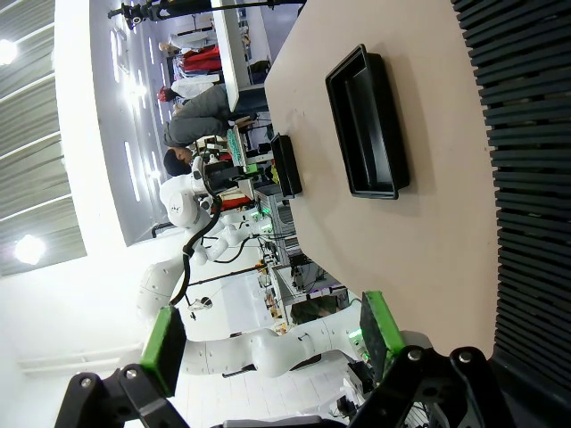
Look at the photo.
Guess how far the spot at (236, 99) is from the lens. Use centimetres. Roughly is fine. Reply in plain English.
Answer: The spot at (236, 99) sits 200cm from the camera.
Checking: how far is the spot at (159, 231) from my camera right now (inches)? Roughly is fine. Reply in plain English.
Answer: In this image, the depth of the spot at (159, 231) is roughly 195in.
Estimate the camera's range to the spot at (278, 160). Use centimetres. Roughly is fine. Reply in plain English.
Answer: The spot at (278, 160) has a depth from the camera of 92cm.
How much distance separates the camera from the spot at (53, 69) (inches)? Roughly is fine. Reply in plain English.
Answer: From where the picture was taken, the spot at (53, 69) is about 138in away.
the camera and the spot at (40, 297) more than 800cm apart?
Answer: no
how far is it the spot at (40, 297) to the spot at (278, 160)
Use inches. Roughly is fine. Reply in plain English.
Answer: A straight line from the spot at (40, 297) to the spot at (278, 160) would be 178in long.
